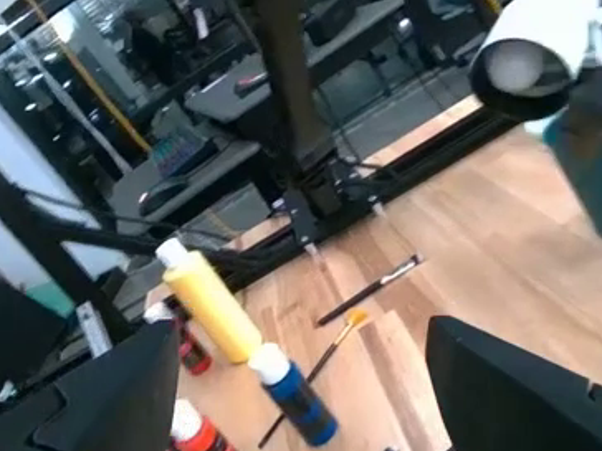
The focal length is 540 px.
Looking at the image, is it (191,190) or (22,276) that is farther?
(22,276)

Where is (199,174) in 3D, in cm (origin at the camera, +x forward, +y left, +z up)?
(117.8, 22.7, 11.3)

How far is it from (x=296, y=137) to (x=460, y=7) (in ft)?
10.718

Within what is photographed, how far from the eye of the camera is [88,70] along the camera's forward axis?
3.506 metres

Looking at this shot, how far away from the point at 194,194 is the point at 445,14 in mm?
2948

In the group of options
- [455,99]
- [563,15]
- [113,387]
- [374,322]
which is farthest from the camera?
[455,99]

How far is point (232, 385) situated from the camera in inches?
23.33

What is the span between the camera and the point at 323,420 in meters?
0.449

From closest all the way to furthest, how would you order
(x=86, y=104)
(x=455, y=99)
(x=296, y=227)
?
(x=296, y=227) < (x=455, y=99) < (x=86, y=104)

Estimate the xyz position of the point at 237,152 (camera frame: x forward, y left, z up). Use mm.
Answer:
(1156, 140, 156)

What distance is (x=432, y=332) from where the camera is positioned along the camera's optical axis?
0.105m

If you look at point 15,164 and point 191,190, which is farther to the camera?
point 15,164

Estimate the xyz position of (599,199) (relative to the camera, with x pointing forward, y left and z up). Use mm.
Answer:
(454, -242, 21)

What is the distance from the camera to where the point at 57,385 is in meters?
0.071

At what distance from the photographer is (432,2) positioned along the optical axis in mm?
3489

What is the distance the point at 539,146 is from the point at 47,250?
0.645m

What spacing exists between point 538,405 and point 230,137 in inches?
46.69

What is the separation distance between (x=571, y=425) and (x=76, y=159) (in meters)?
3.885

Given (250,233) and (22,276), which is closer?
(250,233)

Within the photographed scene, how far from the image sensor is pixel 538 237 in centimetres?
53.7

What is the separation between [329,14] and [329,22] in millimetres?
18

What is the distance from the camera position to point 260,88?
1.162 meters

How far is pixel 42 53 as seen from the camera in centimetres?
343.8
